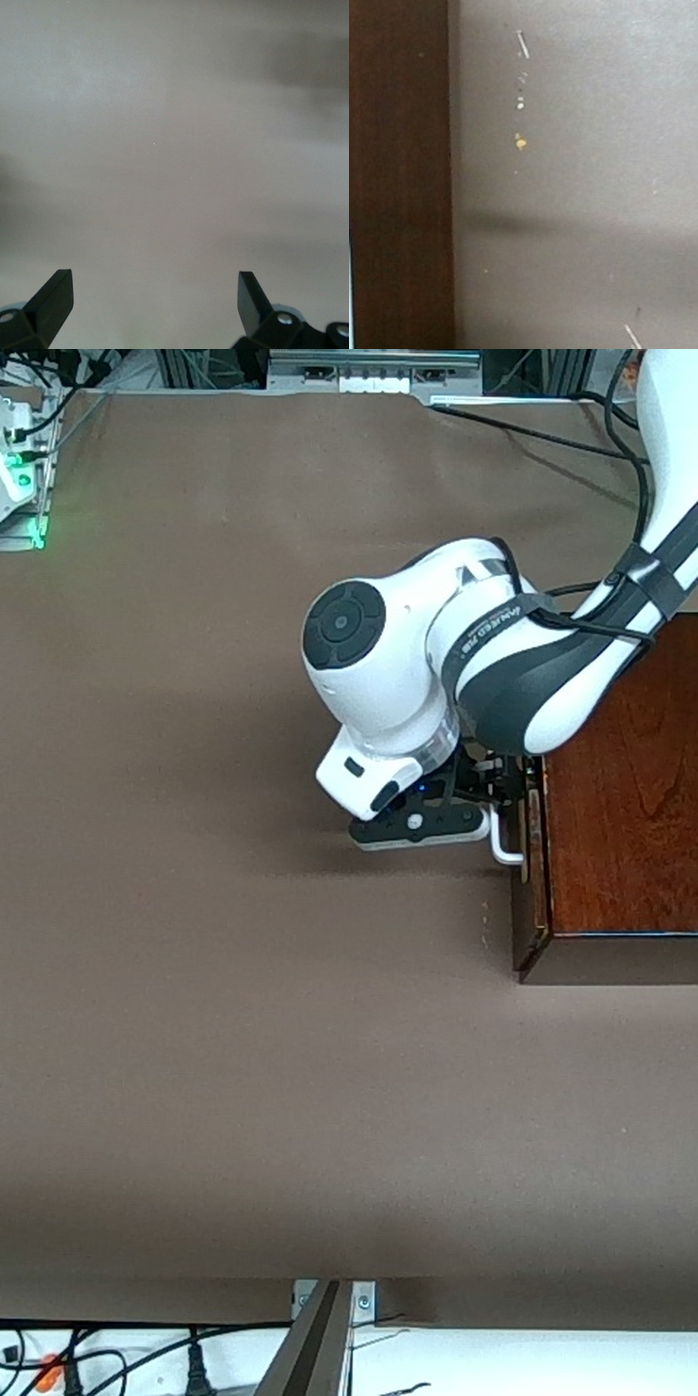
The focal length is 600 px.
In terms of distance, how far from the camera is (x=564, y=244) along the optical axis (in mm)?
273

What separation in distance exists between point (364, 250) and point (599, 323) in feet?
0.374

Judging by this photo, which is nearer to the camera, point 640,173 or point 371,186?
point 371,186

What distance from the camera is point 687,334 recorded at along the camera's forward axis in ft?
0.846

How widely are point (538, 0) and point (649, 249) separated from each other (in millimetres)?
120

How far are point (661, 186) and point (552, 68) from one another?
7.1cm

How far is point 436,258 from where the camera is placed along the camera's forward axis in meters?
0.267

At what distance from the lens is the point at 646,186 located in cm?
25.8

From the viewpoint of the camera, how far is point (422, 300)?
0.255 m

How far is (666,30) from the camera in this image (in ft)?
0.816

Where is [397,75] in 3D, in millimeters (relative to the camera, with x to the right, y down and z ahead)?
(-49, -39, 233)

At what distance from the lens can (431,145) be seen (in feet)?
0.855

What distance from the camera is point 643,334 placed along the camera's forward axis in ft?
0.868

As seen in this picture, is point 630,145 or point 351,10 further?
point 630,145

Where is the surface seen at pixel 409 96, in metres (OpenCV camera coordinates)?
(-0.046, -0.032, 0.243)

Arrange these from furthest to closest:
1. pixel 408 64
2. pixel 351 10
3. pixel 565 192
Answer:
pixel 565 192
pixel 408 64
pixel 351 10

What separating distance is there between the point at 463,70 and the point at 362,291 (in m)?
0.116

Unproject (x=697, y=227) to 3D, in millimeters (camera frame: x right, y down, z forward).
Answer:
(74, 22, 252)

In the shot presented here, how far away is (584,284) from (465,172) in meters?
0.076

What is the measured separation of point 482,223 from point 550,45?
0.088 meters

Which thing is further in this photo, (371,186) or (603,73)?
(603,73)

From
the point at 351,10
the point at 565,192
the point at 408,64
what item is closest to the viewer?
the point at 351,10

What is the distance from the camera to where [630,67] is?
25.5 cm
